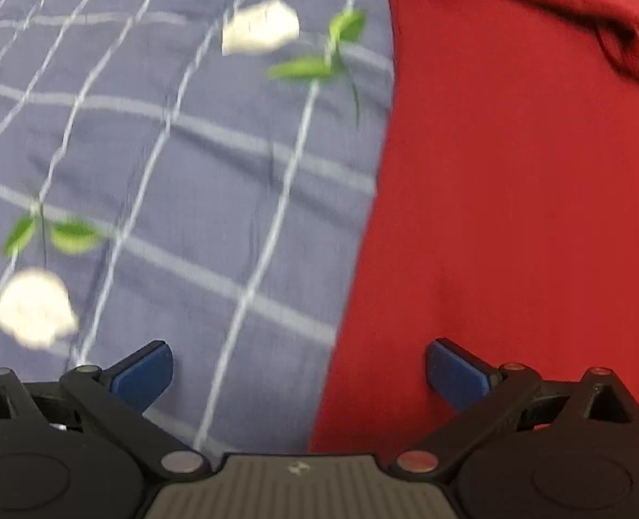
Depth estimate for the spot at (468, 5), please. Use centimetres.
About 18.7cm from the camera.
Checking: how far is the spot at (228, 247) from my camera right now in centimetres?
Looks like 17.6cm.
Which of the spot at (560, 298) and the spot at (491, 46) is at the front, depth-wise?
That would be the spot at (560, 298).
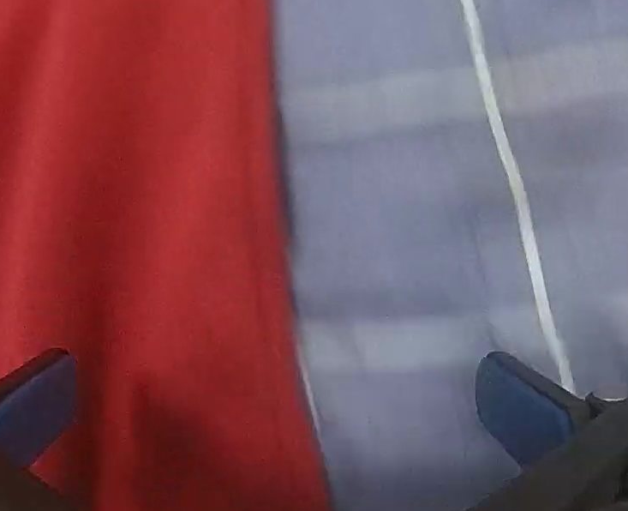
Depth estimate for the spot at (260, 296), please. Use centimetres.
About 17.0cm from the camera.
Checking: how far is the spot at (160, 98) from my camera right now in centimetres?
Looks like 17.8cm.
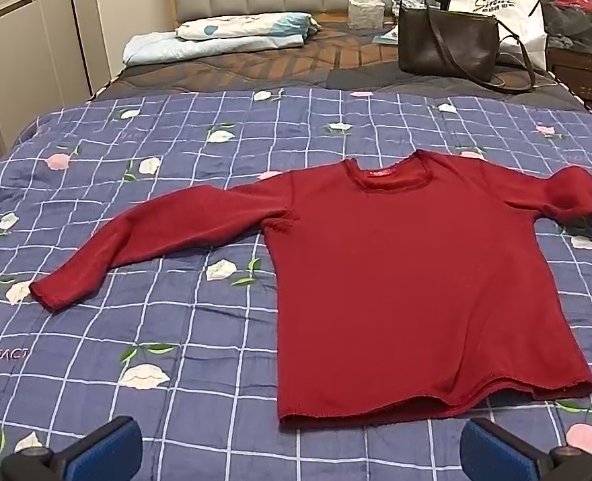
Depth estimate for the spot at (412, 260), please. Use centimetres.
About 68.8cm from the camera.
Checking: how far is the spot at (156, 144) from my camera right now in centimetres?
Looks like 102.0cm.
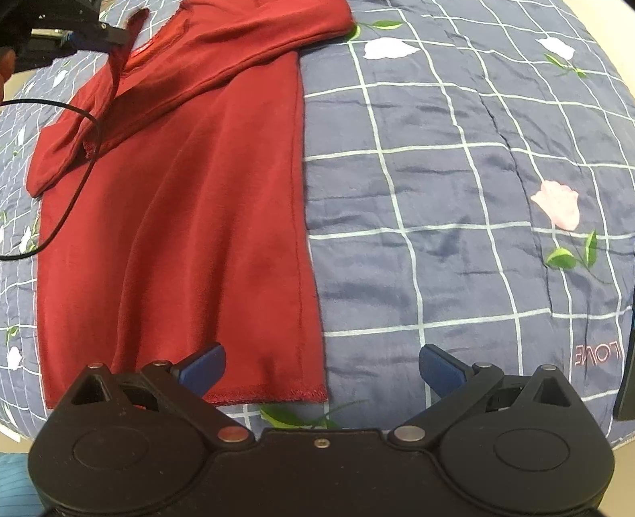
Depth estimate for the spot at (413, 302), please. Use centimetres.
About 19.1cm from the camera.
Checking: how far is the spot at (398, 108) from my camera right now in centimetres?
Looks like 22.4cm.
